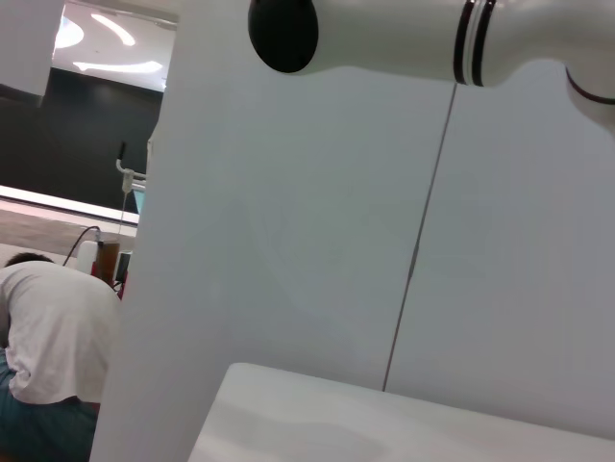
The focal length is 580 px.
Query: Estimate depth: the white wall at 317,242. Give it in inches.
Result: Approx. 30.2 in
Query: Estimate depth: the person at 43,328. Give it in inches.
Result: Approx. 54.4 in
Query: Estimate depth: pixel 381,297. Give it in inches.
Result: Approx. 30.6 in
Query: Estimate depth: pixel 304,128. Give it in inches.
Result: Approx. 29.6 in
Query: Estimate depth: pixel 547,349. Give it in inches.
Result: Approx. 31.1 in
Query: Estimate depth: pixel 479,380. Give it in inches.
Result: Approx. 31.2 in
